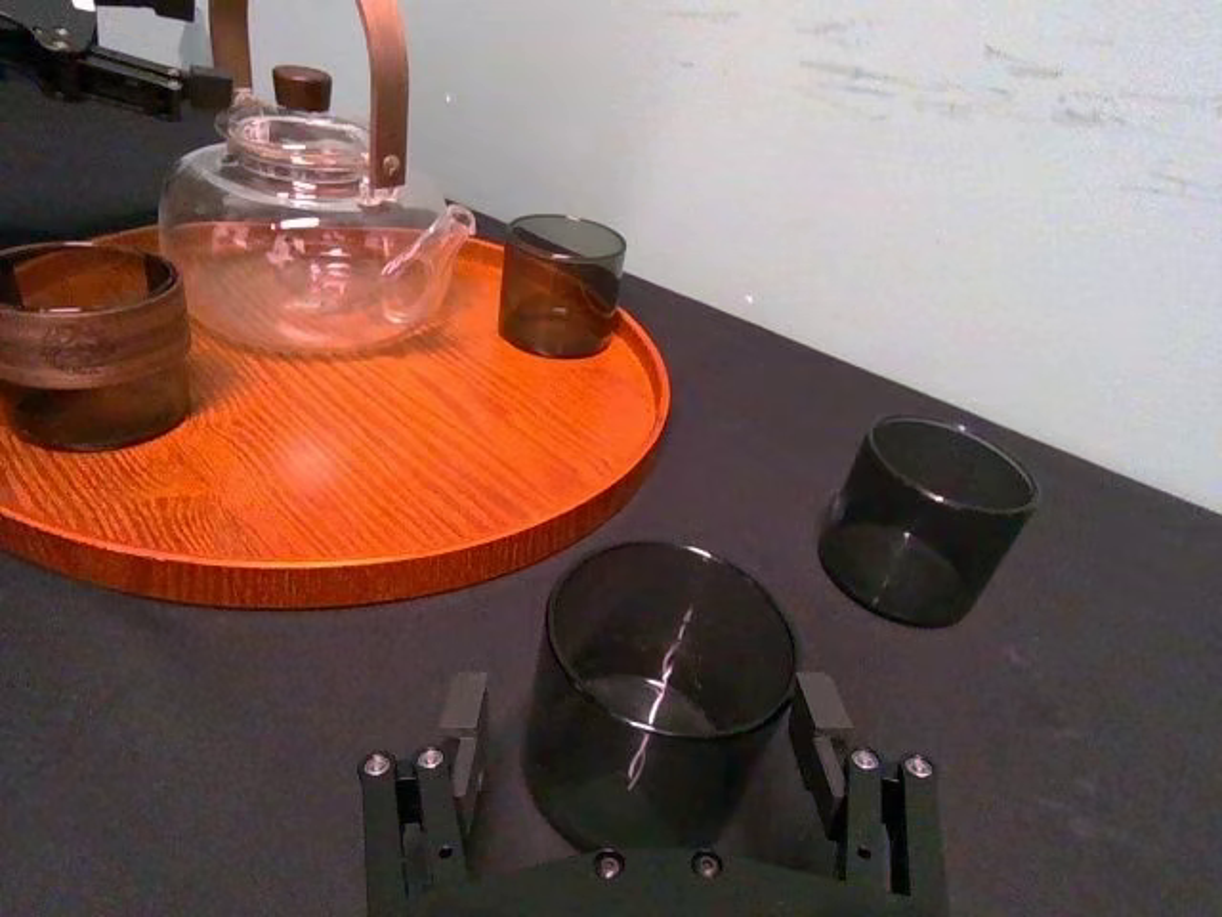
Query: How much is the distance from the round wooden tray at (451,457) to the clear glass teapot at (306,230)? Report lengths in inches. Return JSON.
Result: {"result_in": 4.9}
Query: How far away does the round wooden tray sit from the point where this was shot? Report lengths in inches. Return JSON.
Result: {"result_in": 12.8}
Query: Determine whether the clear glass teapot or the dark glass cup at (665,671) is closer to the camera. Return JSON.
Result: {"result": "dark glass cup"}
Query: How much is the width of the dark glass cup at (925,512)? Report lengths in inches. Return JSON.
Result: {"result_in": 2.4}
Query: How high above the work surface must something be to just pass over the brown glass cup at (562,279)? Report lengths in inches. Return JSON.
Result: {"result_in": 2.4}
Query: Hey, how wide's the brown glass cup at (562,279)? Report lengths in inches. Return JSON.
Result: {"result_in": 2.4}
